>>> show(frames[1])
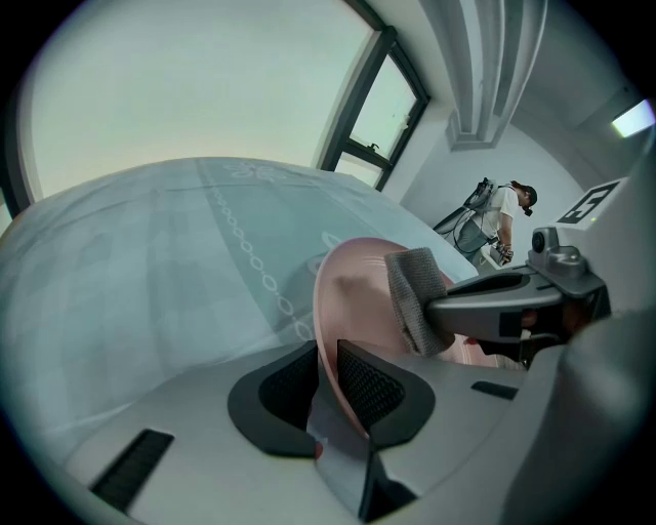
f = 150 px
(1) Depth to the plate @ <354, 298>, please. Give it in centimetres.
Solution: around 15 cm
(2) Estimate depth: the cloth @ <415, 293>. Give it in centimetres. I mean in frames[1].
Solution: around 12 cm
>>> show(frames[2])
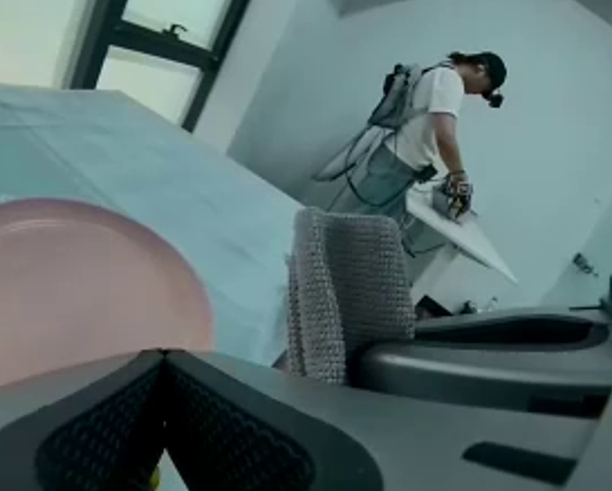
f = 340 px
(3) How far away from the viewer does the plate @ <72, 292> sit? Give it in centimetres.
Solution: around 26 cm
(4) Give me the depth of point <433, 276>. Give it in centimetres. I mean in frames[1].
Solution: around 12 cm
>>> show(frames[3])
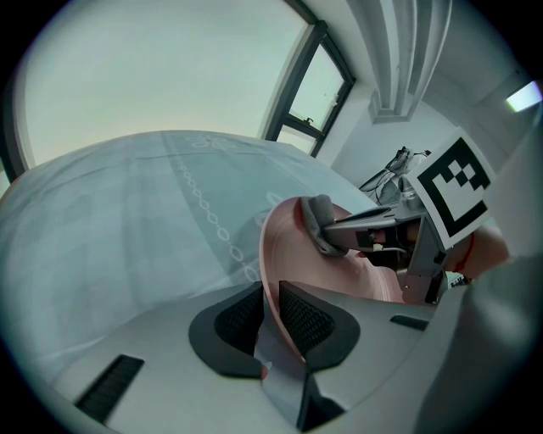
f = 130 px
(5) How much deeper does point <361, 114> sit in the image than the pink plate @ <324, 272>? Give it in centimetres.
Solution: around 90 cm
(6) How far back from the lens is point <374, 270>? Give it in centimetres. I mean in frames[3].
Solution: around 17 cm
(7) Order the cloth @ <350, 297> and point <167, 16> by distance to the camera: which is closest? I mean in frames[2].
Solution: the cloth @ <350, 297>
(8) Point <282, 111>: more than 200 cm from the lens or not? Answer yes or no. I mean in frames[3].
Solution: no
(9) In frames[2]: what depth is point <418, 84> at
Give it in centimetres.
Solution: around 157 cm
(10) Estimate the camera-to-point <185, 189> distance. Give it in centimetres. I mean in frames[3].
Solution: around 17 cm
